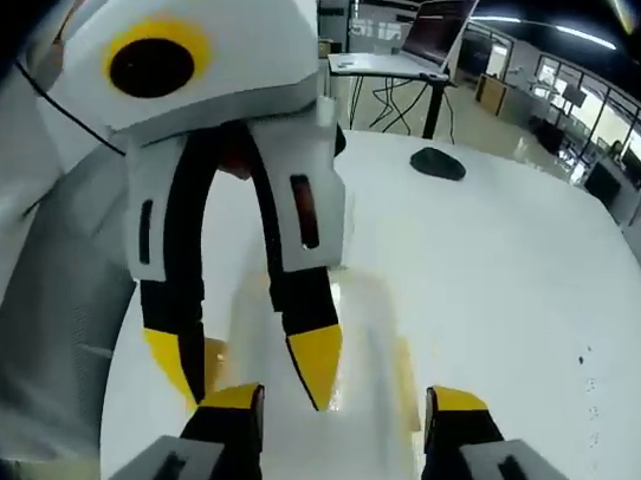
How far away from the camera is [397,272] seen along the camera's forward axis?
26.3 centimetres

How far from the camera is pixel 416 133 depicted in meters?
2.148

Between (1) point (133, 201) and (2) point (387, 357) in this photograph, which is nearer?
(1) point (133, 201)

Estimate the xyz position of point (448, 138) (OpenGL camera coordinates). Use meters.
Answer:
(1.350, 1.136, -2.286)

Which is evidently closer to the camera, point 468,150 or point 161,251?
point 161,251

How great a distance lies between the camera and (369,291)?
0.248 m

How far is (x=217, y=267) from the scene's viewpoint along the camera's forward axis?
273 millimetres

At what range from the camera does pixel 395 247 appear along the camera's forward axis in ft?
0.939

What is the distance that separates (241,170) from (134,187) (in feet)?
0.197

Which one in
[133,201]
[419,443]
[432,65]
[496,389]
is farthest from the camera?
[432,65]

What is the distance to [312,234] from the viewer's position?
91mm

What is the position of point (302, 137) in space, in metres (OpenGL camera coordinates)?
(-0.007, 0.038, -0.087)

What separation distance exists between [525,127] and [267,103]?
18.091 feet

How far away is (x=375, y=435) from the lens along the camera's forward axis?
0.154m

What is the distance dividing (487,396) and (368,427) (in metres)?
0.122

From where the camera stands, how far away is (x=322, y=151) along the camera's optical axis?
8.8 cm

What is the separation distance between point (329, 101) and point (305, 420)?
21.8 cm

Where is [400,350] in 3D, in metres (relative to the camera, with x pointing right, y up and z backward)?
(0.073, -0.101, -0.205)

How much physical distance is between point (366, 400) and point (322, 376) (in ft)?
0.387

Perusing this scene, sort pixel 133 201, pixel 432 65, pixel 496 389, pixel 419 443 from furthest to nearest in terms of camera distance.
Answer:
pixel 432 65
pixel 496 389
pixel 419 443
pixel 133 201

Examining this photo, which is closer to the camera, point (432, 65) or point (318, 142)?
point (318, 142)

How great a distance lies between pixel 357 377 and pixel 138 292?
27.8 cm

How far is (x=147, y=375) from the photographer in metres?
0.184
